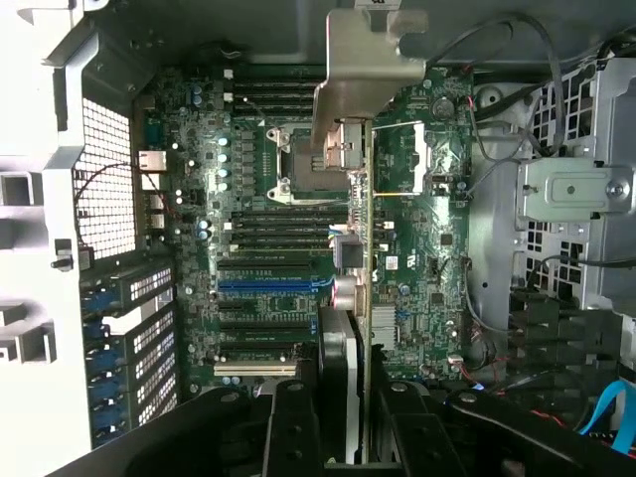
From where the picture was taken, the motherboard near (422, 284) is about 15.2 in away.
In this image, the depth of the spot at (192, 237) is roughly 14.9 in.
The spot at (592, 428) appears at a camera distance of 12.7 in.
